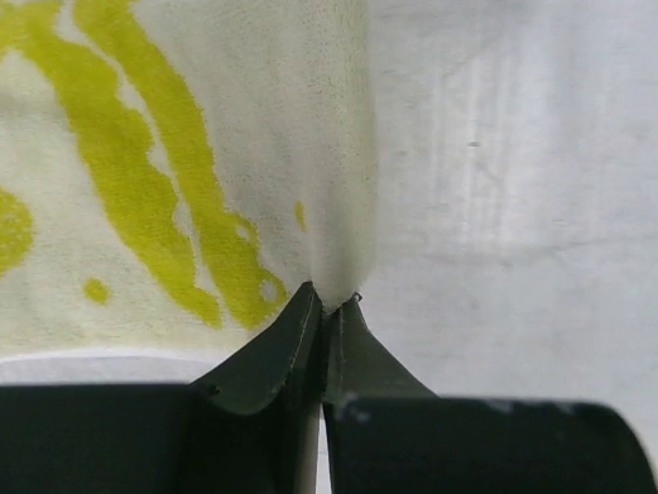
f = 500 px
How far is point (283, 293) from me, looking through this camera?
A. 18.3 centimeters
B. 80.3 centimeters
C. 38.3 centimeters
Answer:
A.
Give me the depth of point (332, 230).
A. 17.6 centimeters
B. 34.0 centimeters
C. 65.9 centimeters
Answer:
A.
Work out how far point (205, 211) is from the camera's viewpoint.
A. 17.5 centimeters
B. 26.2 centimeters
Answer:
A.
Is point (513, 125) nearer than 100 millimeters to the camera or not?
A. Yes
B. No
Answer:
B.
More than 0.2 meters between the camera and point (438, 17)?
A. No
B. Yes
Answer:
A.
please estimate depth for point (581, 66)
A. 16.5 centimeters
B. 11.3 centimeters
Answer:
A.
